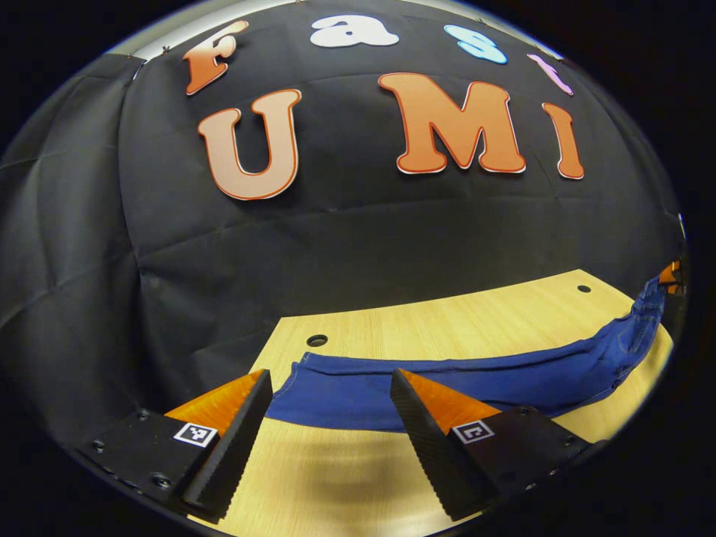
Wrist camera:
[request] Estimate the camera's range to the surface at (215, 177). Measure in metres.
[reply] 0.496 metres
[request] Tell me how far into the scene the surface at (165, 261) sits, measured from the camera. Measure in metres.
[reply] 0.519 metres
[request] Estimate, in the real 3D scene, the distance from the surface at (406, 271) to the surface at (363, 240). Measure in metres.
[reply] 0.151 metres
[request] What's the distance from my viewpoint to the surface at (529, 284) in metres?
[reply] 0.647 metres
